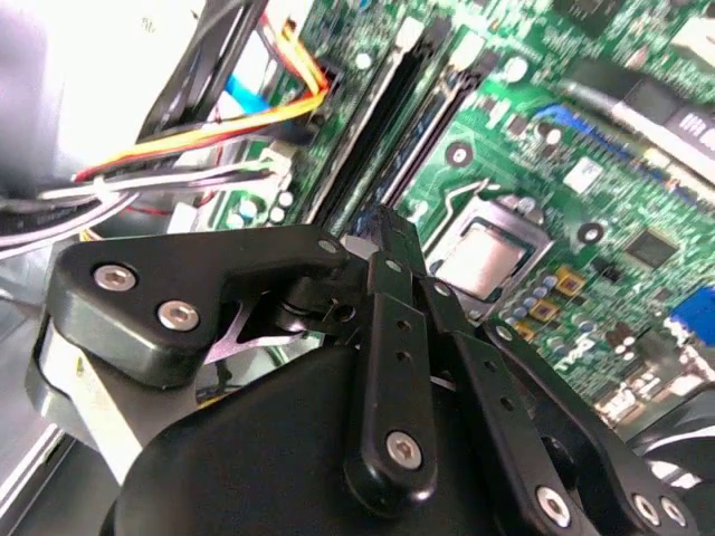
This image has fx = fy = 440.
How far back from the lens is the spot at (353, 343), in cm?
approximately 9.5 centimeters
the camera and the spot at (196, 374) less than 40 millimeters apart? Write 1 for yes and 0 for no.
0
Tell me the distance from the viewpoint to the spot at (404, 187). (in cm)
approximately 19.6 centimeters
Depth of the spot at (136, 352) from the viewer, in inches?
approximately 2.7 inches
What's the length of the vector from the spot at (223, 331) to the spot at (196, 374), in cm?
approximately 2.0 centimeters
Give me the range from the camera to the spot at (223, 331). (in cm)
approximately 9.6 centimeters
